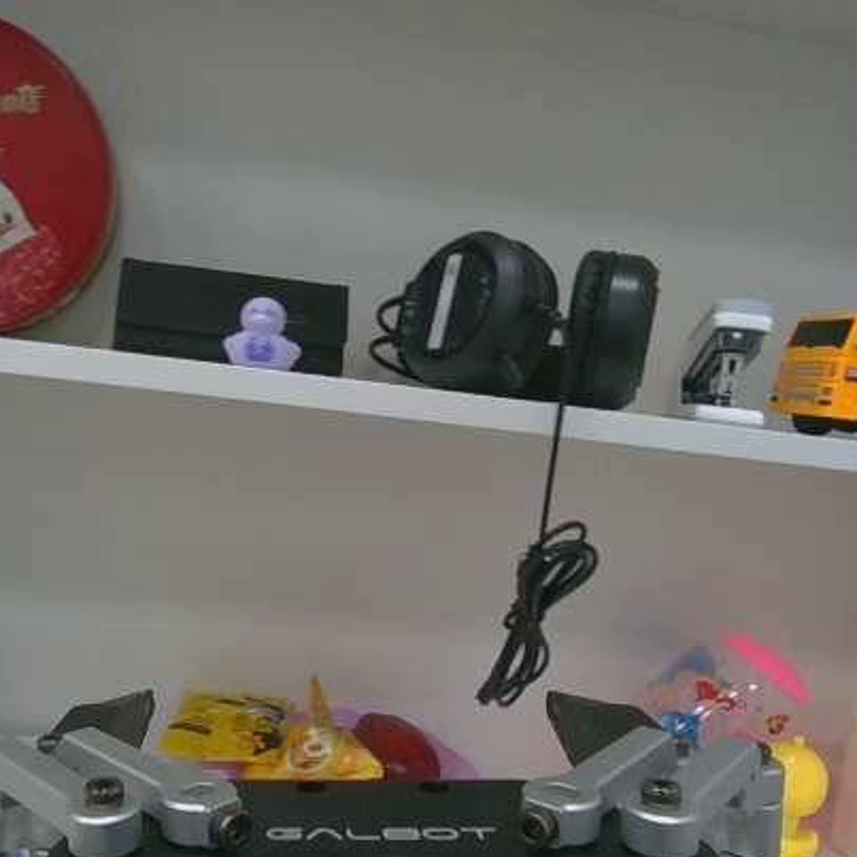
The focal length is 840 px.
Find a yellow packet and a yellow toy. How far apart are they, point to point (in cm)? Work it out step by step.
Yellow packet: at (220, 728), depth ~ 63.9 cm
Yellow toy: at (804, 770), depth ~ 60.0 cm
Gap in the image plane ~ 43.0 cm
Depth gap = 63.9 - 60.0 = 3.9 cm
Straight-line distance = sqrt(gap in the image plane**2 + depth gap**2) = sqrt(43.0**2 + 3.9**2) = 43.2 cm
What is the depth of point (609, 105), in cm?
67.9
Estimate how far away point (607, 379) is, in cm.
50.0
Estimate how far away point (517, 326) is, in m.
0.482
